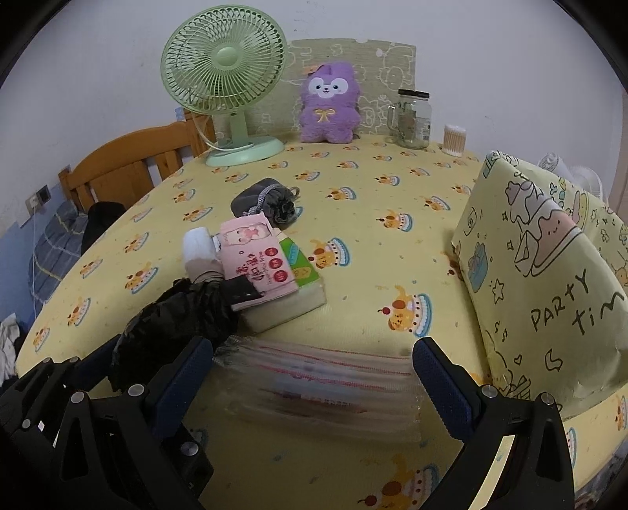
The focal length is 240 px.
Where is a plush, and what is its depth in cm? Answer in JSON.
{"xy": [330, 91], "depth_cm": 42.3}
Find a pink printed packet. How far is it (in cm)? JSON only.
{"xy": [251, 252], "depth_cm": 15.3}
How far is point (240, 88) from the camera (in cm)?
30.2
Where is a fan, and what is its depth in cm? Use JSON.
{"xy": [214, 82], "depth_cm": 27.4}
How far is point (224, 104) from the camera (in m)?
0.32
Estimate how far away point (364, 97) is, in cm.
49.2
